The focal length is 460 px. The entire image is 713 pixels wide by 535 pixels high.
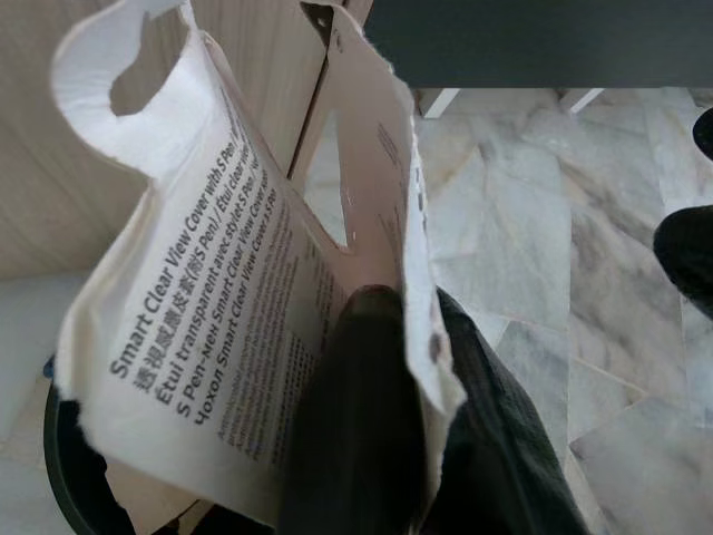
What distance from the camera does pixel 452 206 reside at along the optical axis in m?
0.92

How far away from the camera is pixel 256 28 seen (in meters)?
0.28

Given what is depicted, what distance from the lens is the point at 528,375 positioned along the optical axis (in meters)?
0.85

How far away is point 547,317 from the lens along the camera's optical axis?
0.90 m

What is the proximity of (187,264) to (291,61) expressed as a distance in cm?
28.7

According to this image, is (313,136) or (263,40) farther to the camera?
(313,136)

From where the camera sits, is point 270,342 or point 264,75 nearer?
point 270,342

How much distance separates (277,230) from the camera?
0.297 ft

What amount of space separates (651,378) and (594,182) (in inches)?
17.87

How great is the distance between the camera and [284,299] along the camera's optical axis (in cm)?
8.6

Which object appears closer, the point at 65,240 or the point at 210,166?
the point at 210,166

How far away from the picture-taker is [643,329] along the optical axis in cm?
96.8

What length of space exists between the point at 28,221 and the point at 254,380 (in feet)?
1.58

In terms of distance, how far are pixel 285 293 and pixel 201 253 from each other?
0.87 inches

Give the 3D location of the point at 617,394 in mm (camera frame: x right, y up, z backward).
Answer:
(520, -256, -896)

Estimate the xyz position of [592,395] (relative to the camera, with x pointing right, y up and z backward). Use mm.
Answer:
(458, -253, -877)

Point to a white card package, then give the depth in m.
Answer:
[213, 301], 0.067 m

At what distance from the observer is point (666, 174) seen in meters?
1.15
